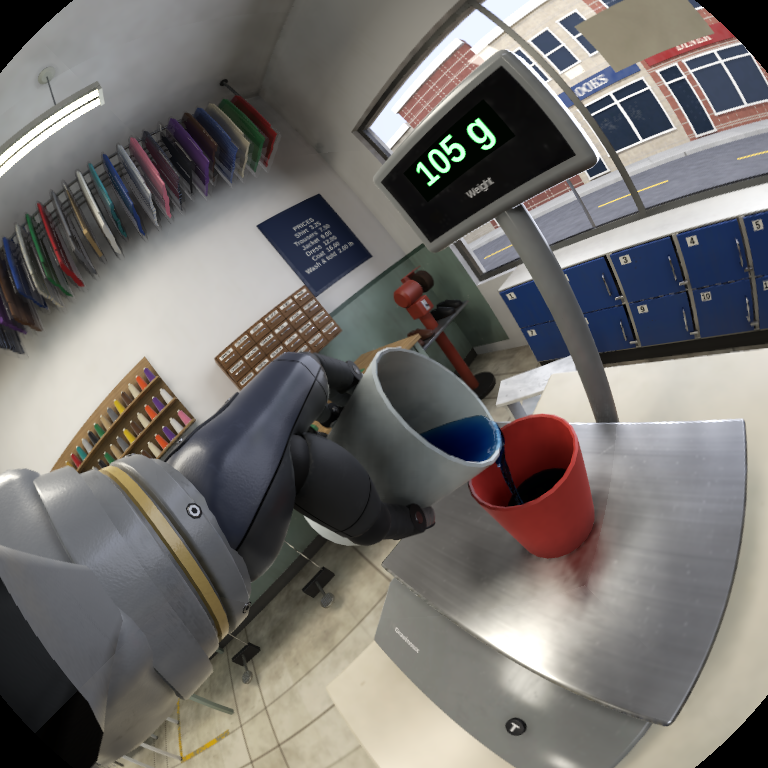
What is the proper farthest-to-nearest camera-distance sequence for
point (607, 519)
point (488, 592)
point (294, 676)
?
point (294, 676)
point (488, 592)
point (607, 519)

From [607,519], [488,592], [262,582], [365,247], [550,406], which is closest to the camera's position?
[607,519]

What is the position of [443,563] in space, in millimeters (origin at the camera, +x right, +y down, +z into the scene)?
(56, 170, 243)

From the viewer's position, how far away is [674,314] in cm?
100.7

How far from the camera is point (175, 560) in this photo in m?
0.044

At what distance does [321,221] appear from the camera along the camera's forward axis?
2286mm

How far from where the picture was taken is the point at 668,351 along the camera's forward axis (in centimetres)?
117.6

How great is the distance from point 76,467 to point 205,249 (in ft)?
6.185

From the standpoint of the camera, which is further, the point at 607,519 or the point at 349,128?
the point at 349,128

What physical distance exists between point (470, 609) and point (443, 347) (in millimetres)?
2261

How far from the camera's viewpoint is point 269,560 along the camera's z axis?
0.235ft

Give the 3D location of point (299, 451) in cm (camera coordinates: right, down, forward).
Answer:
(-2.8, 2.2, 9.4)

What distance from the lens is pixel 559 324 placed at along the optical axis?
0.745ft

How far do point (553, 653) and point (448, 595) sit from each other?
11.0 centimetres

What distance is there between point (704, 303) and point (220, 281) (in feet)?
9.922

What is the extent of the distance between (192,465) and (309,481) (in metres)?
0.038

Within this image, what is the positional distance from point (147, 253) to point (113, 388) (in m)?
1.018

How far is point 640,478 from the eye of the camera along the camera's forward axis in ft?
0.549

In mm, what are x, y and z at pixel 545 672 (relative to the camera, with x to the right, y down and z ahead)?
(103, 184, 105)

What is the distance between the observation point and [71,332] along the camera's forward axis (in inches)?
49.74

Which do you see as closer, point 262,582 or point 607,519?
point 607,519

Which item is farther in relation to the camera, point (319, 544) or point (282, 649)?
point (319, 544)

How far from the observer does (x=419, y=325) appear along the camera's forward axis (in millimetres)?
2718
